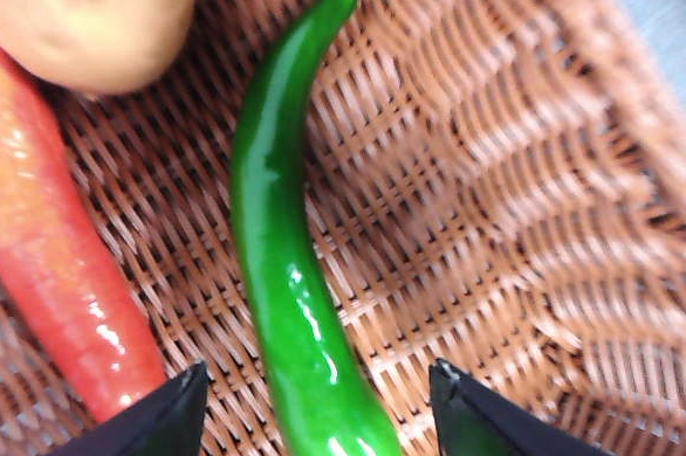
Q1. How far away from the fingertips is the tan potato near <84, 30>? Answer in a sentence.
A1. The tan potato near <84, 30> sits 98 mm from the gripper's fingertips.

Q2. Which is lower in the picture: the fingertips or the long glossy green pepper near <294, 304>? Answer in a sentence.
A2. The fingertips are lower in the picture.

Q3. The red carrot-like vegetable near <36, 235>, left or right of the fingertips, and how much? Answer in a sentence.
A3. The left-right offset of the red carrot-like vegetable near <36, 235> with respect to the end effector is 75 mm to the left.

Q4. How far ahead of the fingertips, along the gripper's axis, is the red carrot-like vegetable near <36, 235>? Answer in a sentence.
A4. In the pointing direction, the distance still to close between the jaws and the red carrot-like vegetable near <36, 235> is 20 mm.

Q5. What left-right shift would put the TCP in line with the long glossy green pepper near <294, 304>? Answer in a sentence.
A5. The side-to-side move that centers the gripper on the long glossy green pepper near <294, 304> is 7 mm to the left.

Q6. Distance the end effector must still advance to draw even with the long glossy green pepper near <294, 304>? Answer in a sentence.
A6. Counting only the direction the gripper points, the long glossy green pepper near <294, 304> is ahead of the jaw tips by 19 mm.

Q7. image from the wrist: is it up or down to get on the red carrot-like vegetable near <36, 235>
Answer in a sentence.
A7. Pointing the TCP at the red carrot-like vegetable near <36, 235> means moving it in the image up.

